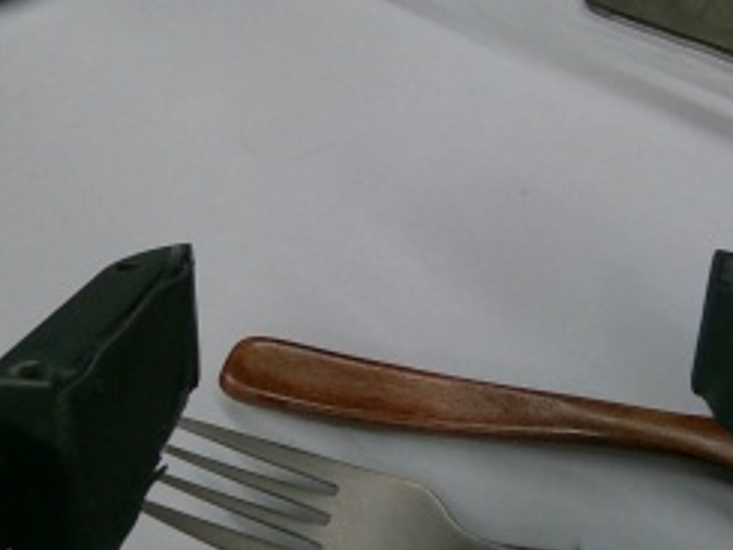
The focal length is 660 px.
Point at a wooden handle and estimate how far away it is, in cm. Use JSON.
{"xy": [280, 374], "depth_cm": 14.7}
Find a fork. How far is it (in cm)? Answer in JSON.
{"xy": [380, 533], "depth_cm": 12.6}
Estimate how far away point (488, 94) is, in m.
0.20
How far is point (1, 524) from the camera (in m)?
0.06
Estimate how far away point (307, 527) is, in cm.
13.1
